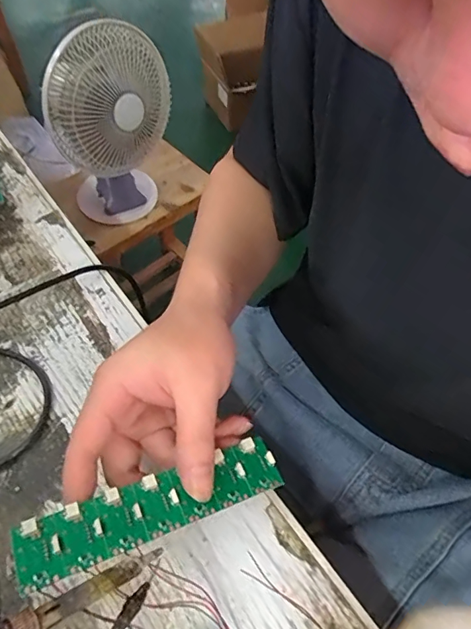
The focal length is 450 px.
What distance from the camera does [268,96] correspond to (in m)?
0.337

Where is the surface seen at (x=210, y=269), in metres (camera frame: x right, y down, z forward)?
(-0.018, -0.032, 0.321)

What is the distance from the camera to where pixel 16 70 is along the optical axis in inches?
57.69

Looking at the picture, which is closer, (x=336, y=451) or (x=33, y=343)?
(x=33, y=343)

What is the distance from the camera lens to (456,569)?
333 millimetres

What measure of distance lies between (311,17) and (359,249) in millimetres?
146

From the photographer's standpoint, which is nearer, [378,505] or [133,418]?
[133,418]

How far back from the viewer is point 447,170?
26.3 centimetres

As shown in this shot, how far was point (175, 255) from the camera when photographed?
1.169 metres

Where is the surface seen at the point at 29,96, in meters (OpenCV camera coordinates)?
(-0.699, -0.737, 1.528)

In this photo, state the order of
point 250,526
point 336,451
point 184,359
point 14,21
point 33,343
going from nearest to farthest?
1. point 184,359
2. point 250,526
3. point 33,343
4. point 336,451
5. point 14,21

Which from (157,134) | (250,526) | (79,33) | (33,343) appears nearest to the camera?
(250,526)

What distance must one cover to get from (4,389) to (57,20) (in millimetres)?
2027

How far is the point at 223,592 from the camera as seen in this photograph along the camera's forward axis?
255 millimetres

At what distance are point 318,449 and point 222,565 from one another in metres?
0.158

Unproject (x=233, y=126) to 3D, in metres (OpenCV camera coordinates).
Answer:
(-0.007, -0.607, 1.458)

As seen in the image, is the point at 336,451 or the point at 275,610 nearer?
the point at 275,610

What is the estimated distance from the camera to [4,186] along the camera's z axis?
0.427 metres

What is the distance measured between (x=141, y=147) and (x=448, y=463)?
613 mm

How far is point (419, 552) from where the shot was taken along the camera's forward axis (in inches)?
13.70

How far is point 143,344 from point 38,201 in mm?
243

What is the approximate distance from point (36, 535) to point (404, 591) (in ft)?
0.870

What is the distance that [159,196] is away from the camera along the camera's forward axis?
34.36 inches
